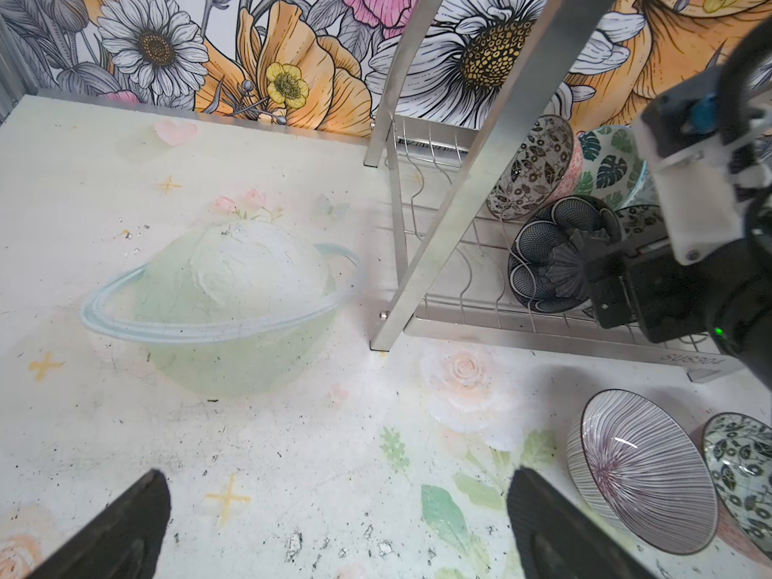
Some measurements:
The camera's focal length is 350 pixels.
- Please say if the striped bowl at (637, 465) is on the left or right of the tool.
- Pretty sure it's right.
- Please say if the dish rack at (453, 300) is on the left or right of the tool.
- Pretty sure it's right.
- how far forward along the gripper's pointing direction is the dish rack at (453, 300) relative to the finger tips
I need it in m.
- Approx. 0.295 m.
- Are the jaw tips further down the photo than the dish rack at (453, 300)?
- Yes.
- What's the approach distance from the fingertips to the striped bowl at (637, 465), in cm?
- 15.5 cm ahead.
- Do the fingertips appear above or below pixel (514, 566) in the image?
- The fingertips appear above pixel (514, 566) in the image.
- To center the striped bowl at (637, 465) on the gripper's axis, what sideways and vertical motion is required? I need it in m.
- The gripper should go 0.274 m right and 0.188 m down.
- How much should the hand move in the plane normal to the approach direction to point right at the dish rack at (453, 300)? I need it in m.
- The alignment correction needed for the dish rack at (453, 300) in gripper coordinates is 0.134 m right and 0.101 m down.
